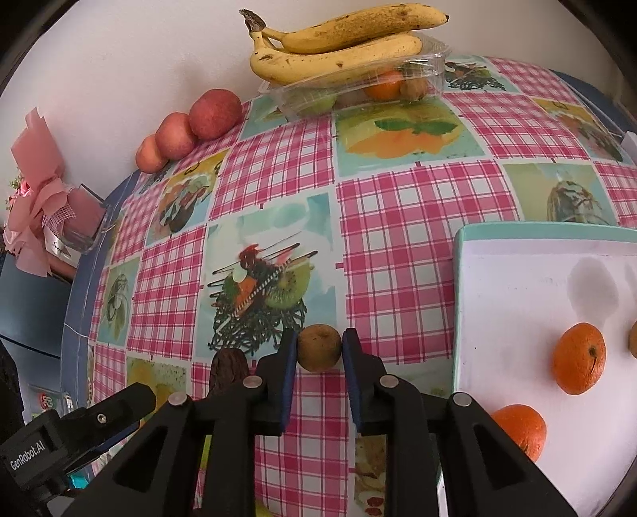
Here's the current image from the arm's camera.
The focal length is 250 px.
Determine whether the white tray near column 518, row 286 is positioned at a distance of less than 5.8cm from the camera.
(A) Yes
(B) No
(B) No
If I'm looking through this camera, how far away is the pink-checked tablecloth near column 398, row 223?
(A) 27cm
(B) 15cm
(C) 49cm
(B) 15cm
Looking at this photo, what's the depth of the small brown fruit near column 319, row 347?
(A) 12cm
(B) 21cm
(C) 7cm
(A) 12cm
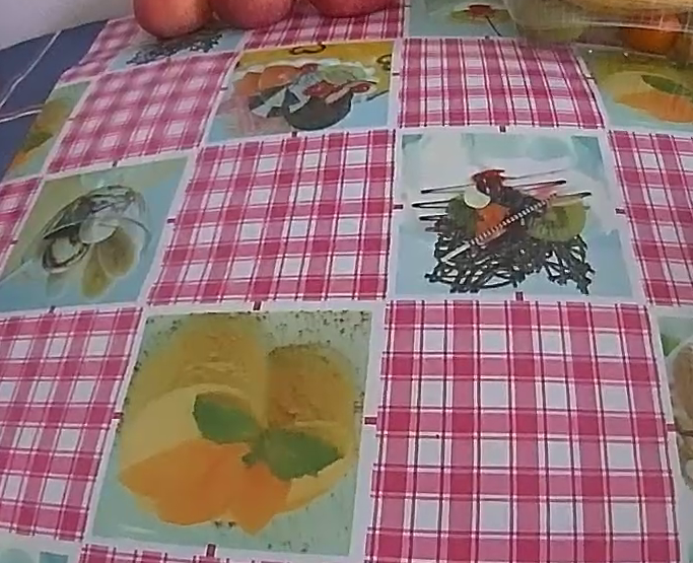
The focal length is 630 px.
Determine whether the point at column 178, row 523 is positioned at a distance of less than 17cm from the camera.
(A) Yes
(B) No
(B) No
If I'm looking through this camera, how far away is the point at column 424, row 472?
(A) 24cm
(B) 51cm
(A) 24cm
Looking at this photo, what's the depth of the point at column 30, row 282?
(A) 35cm
(B) 8cm
(C) 21cm
(D) 13cm
(A) 35cm
